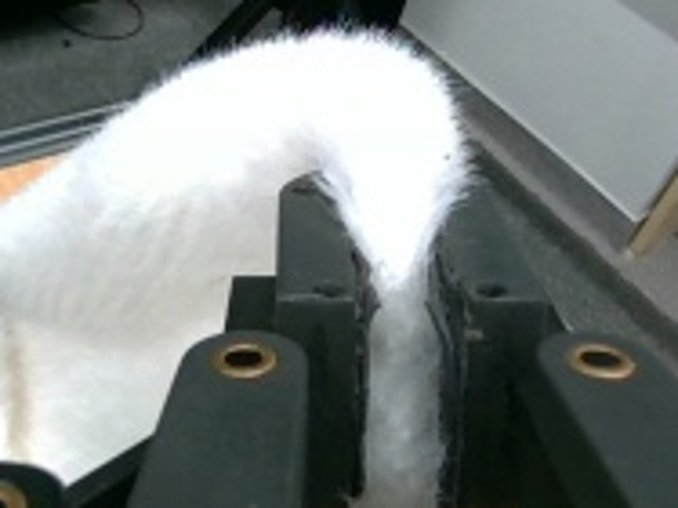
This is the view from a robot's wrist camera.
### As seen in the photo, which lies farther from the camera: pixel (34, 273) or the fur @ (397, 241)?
pixel (34, 273)

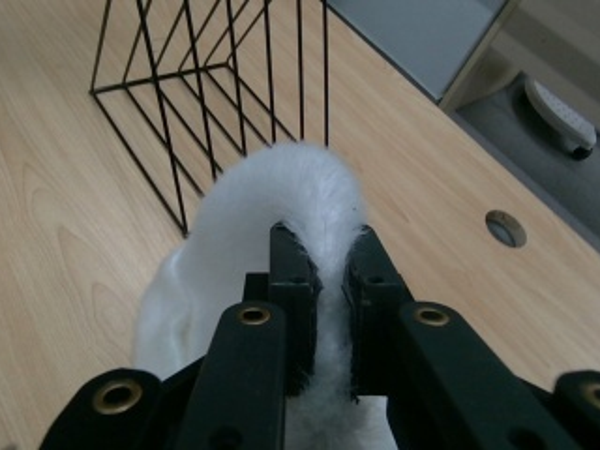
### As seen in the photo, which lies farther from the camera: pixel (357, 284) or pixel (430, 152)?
pixel (430, 152)

